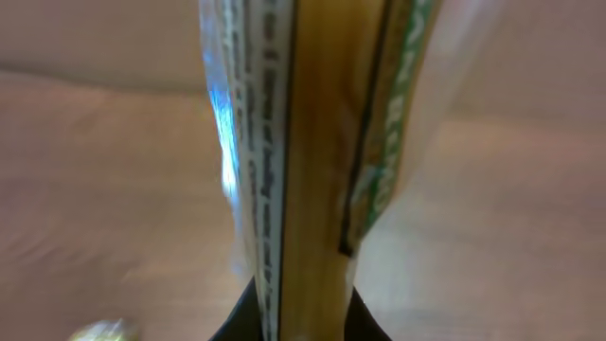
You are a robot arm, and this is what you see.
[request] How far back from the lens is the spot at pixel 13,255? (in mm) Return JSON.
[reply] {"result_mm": 402}
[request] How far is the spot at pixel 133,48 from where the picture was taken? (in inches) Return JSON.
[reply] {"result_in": 16.5}
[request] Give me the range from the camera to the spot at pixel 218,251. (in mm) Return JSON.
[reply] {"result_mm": 376}
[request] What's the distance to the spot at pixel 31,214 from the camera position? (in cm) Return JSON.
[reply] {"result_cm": 42.2}
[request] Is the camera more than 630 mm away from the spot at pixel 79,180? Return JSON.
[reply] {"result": false}
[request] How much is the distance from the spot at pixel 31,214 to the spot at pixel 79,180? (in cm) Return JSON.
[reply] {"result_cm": 7.5}
